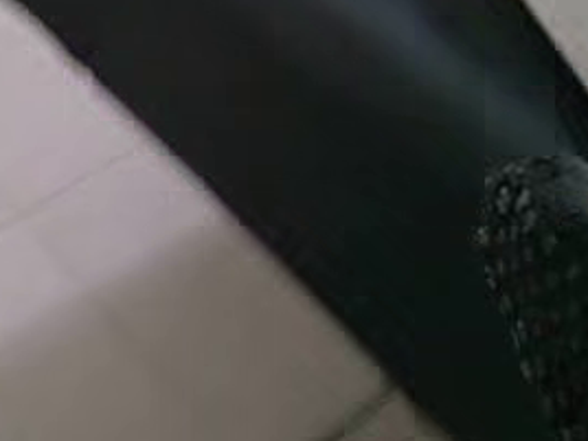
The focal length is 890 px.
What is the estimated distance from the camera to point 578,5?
0.28 m

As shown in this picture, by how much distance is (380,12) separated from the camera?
29.5 cm

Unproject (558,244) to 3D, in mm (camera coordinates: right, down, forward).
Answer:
(24, 2, 90)

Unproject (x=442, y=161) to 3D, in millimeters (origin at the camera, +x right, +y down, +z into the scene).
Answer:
(39, -16, 250)

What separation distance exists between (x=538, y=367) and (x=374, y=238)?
0.503ft

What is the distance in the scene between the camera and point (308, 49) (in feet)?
0.93

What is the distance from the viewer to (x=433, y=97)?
0.27m

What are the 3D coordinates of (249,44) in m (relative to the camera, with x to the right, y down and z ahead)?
(-0.015, -0.057, 0.288)

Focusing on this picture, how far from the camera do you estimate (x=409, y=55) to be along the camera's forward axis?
0.917 ft

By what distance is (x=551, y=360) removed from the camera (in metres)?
0.09

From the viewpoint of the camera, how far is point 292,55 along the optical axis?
11.09 inches

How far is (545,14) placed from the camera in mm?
289

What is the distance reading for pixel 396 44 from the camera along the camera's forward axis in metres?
0.28
